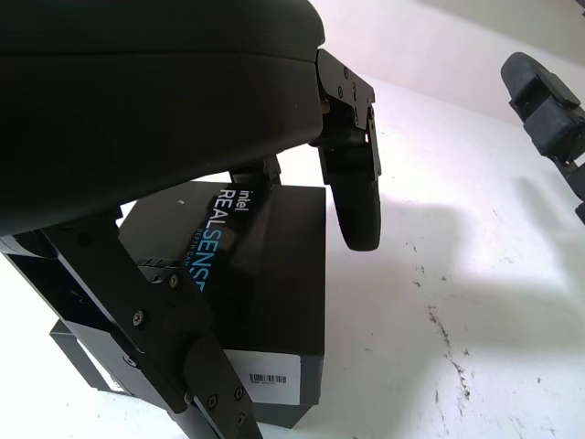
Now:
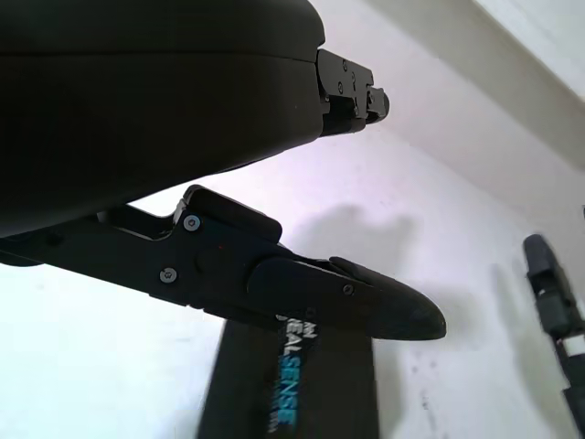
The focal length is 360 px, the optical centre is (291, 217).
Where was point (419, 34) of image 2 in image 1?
out of view
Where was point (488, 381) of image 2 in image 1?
[525, 290]
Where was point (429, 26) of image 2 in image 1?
out of view
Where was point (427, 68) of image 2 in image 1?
out of view
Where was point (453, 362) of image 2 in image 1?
[473, 271]
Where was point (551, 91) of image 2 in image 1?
out of view
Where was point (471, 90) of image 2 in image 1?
out of view
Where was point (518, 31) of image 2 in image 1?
out of view
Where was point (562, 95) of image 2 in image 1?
out of view
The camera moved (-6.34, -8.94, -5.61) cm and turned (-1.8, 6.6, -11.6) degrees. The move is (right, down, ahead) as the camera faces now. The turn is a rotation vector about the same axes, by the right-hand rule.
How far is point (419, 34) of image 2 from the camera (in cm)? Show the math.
Match in image 1: out of view, so can't triangulate
Depth ~ 44.9 cm
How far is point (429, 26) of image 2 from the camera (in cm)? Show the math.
Match in image 1: out of view, so can't triangulate
Depth ~ 44.2 cm
